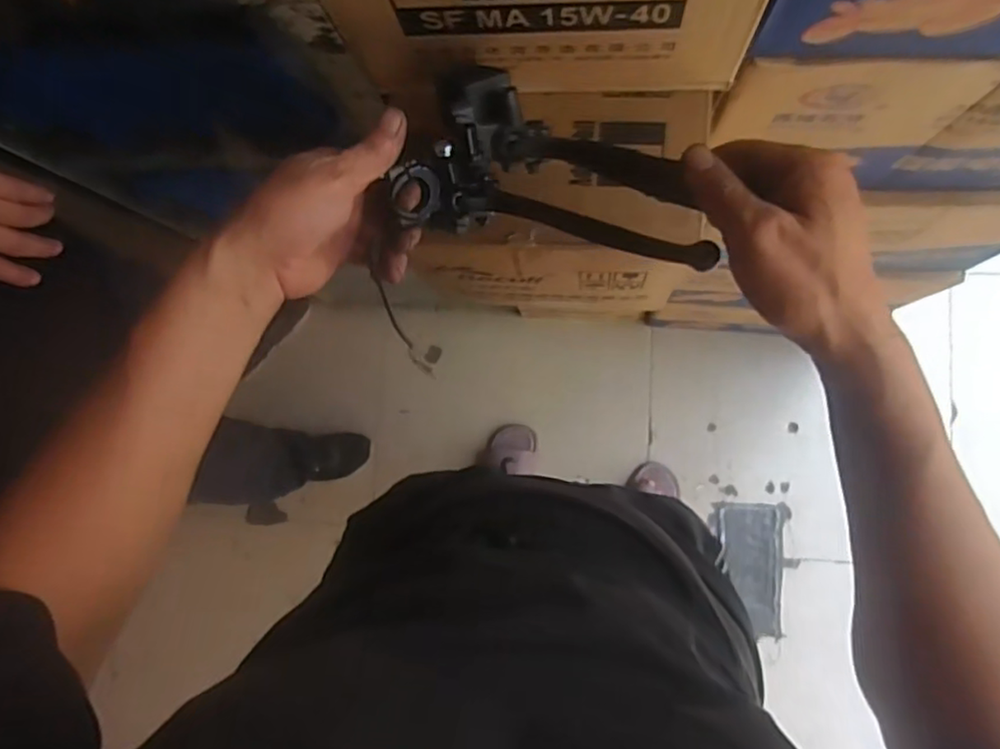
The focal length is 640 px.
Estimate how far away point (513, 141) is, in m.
0.381
